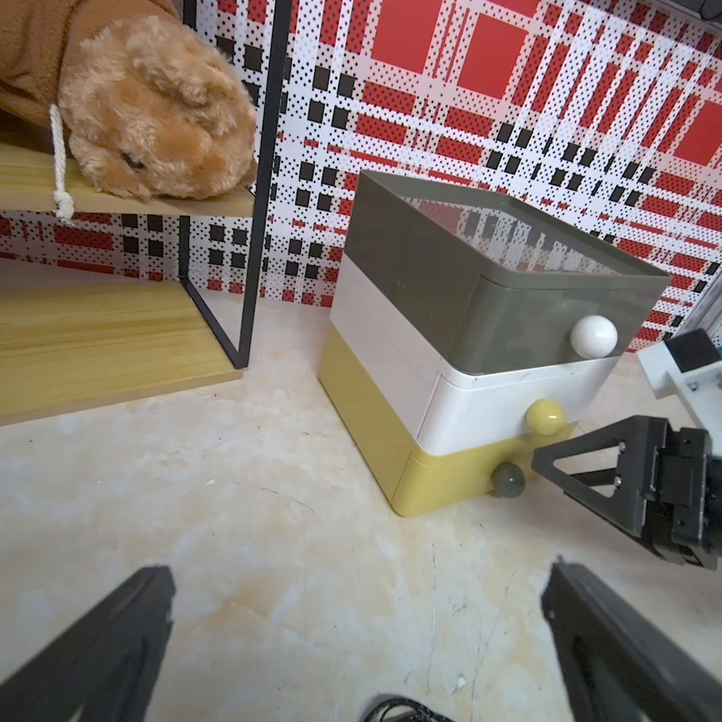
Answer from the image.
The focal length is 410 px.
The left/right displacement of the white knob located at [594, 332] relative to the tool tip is 16.2 centimeters right.
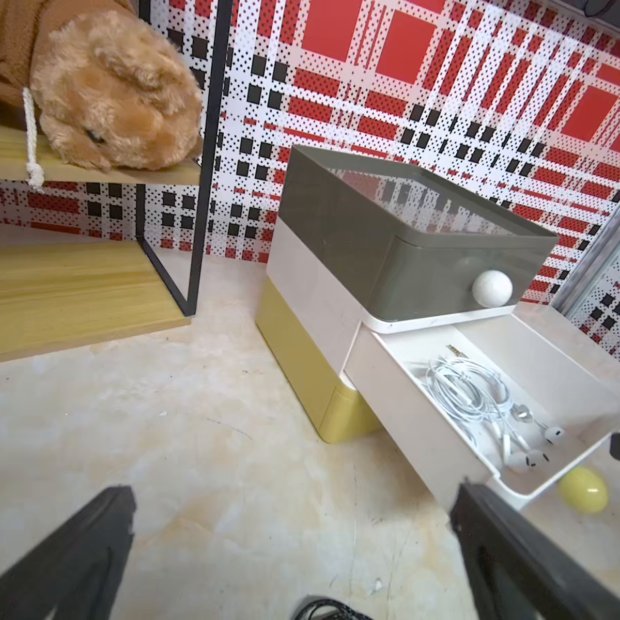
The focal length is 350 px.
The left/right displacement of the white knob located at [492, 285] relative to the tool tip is 16.0 centimeters right.
